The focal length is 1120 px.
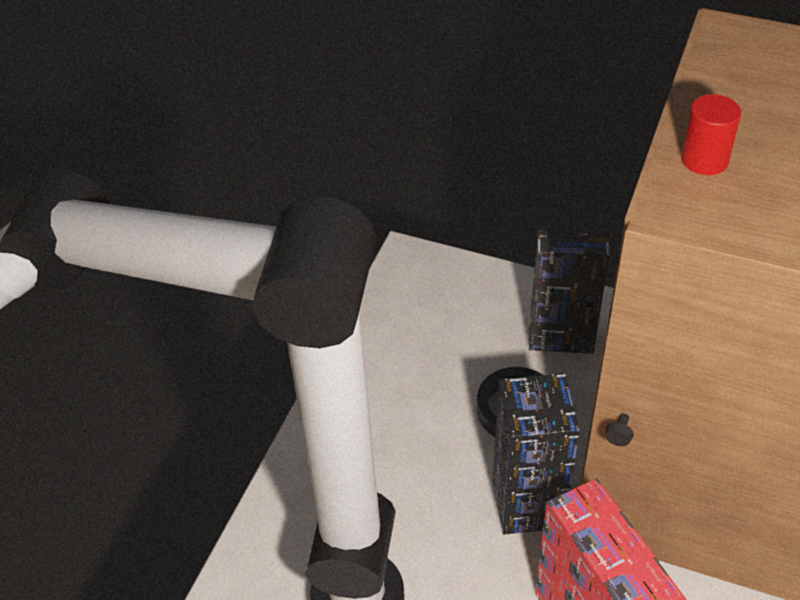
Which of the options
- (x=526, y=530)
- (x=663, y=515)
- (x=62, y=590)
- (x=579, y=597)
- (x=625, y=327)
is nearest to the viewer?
(x=625, y=327)

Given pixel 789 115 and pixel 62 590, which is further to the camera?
pixel 62 590

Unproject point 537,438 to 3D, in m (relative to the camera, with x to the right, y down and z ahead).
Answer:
(0.141, 0.142, 1.150)

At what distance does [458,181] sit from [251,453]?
3.024 feet

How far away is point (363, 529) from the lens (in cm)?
107.2

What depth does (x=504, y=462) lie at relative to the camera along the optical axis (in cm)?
121.0

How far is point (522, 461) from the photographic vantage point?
1179mm

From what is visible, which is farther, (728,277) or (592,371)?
(592,371)

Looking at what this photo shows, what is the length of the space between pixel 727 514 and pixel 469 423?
0.36 metres

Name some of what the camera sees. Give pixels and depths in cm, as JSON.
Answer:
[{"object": "box", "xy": [567, 290], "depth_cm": 137.9}]

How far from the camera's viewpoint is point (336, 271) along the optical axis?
0.80 metres

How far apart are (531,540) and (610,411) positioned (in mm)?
255

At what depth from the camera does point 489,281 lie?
1556 mm

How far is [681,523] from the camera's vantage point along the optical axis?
1.19m

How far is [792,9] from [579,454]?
7.704 ft

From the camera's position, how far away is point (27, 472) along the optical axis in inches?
88.69

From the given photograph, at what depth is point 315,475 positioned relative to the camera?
3.317ft

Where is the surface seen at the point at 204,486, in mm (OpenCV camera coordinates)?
(-387, 369, 2219)
